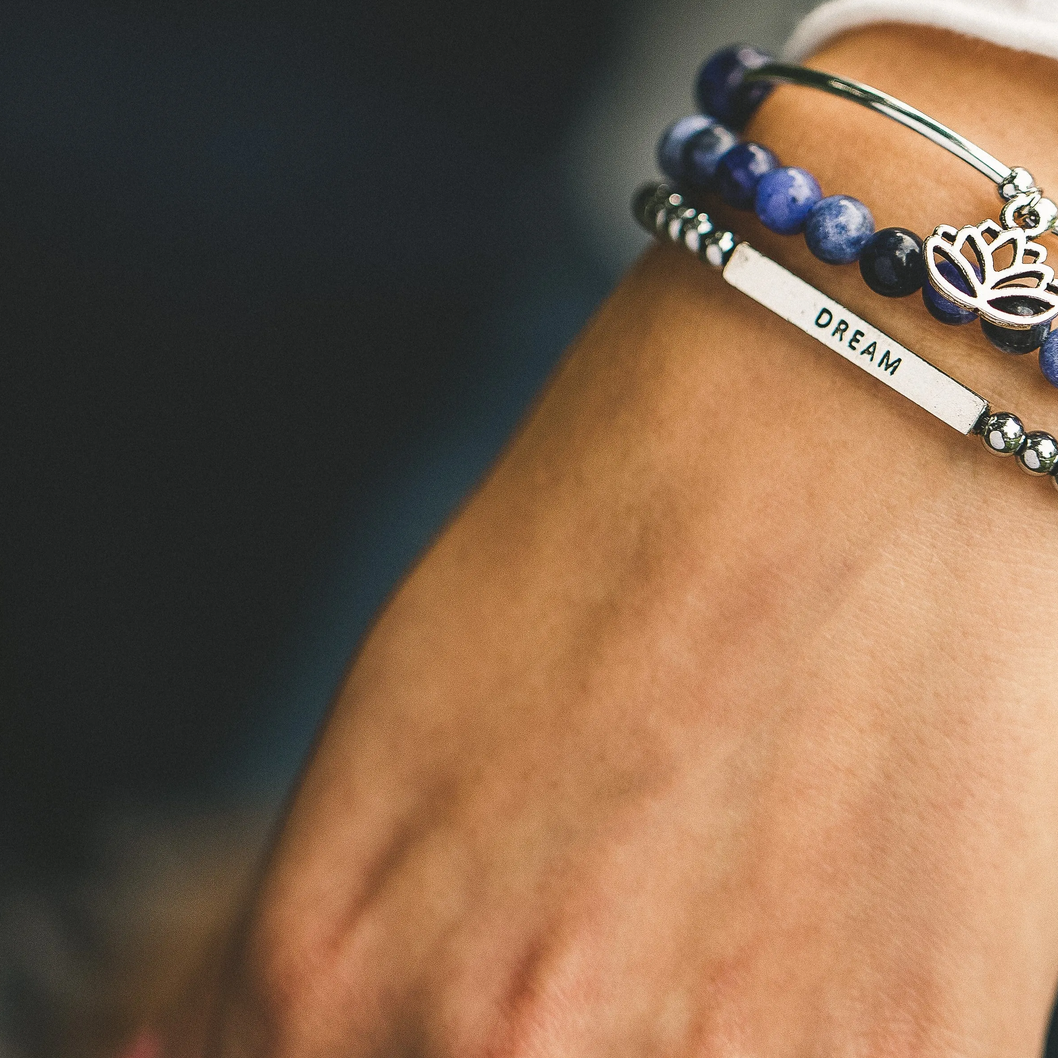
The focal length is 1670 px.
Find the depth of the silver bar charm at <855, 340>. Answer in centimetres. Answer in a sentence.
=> Measured from the camera, the silver bar charm at <855, 340> is 15.8 cm away.
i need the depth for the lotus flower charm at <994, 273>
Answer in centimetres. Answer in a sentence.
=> The range from the camera to the lotus flower charm at <994, 273> is 15.5 cm.
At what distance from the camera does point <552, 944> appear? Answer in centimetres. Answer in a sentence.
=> From the look of it, point <552, 944> is 15.7 cm from the camera.
